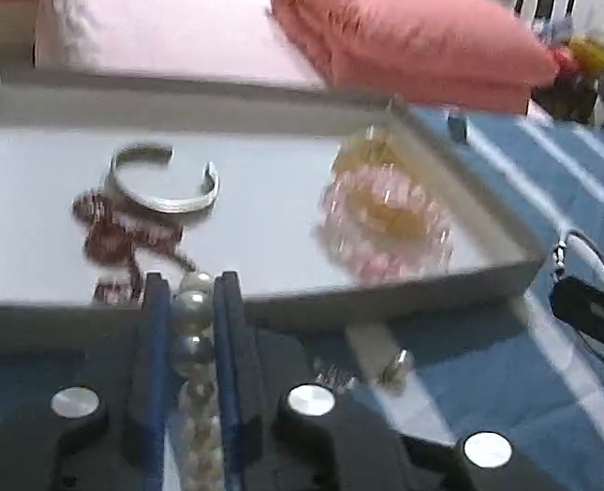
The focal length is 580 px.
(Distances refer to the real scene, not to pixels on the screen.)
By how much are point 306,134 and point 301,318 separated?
212mm

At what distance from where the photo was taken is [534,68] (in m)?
1.465

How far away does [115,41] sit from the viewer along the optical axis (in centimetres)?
118.7

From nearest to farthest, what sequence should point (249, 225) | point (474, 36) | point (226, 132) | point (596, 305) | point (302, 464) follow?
point (302, 464) → point (596, 305) → point (249, 225) → point (226, 132) → point (474, 36)

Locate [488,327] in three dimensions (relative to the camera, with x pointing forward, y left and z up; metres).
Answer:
(0.338, -0.115, -0.052)

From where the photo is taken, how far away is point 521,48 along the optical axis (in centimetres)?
142.7

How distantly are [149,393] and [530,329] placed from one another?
0.320m

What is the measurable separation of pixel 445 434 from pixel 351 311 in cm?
7.9

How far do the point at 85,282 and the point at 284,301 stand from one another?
9.5cm

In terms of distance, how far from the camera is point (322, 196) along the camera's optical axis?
38.9 centimetres

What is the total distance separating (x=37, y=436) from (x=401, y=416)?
8.84 inches

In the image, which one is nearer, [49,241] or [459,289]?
[49,241]

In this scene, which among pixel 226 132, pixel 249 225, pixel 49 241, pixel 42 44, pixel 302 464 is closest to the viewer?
pixel 302 464

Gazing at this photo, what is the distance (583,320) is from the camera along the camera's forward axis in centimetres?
20.8

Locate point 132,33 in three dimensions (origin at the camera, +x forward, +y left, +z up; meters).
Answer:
(1.240, 0.391, 0.495)

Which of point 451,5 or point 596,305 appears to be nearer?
point 596,305

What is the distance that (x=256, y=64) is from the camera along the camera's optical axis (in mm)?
1314

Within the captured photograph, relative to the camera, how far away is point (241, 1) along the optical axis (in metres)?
1.633

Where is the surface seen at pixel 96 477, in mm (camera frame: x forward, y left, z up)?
(66, 24, -31)

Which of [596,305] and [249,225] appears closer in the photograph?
[596,305]

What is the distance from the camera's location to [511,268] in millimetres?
336

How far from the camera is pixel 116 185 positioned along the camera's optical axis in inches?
12.22

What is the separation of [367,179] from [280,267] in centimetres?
8.7
